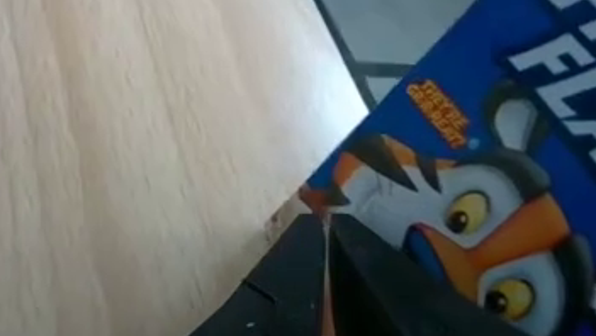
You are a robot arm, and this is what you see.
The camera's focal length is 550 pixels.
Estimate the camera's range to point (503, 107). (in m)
0.082 meters.

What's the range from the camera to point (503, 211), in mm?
81 millimeters.

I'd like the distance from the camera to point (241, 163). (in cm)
15.4 centimeters.

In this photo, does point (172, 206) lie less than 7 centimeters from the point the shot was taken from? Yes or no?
No.

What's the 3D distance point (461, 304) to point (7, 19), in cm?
13.5 centimeters.

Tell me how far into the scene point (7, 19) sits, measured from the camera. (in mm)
143 millimeters.

